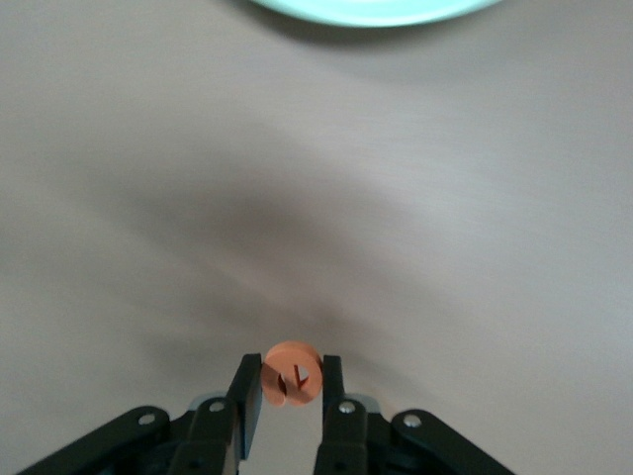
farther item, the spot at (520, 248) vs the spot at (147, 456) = the spot at (520, 248)
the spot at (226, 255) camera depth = 7 in
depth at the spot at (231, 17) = 7 in
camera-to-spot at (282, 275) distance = 7 in
